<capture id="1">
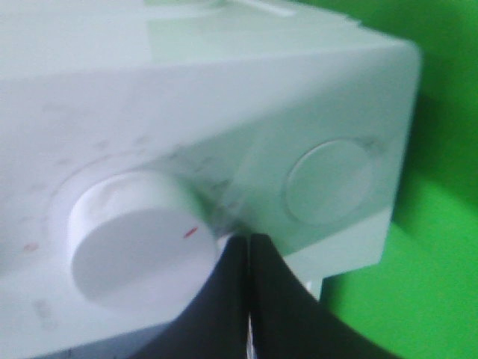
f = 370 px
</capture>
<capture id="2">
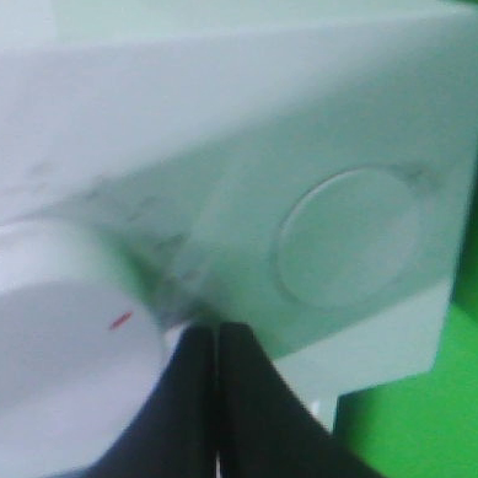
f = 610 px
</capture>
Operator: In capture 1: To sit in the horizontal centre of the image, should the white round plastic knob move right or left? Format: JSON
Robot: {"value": "right"}
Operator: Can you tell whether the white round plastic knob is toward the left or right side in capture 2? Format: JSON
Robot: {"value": "left"}
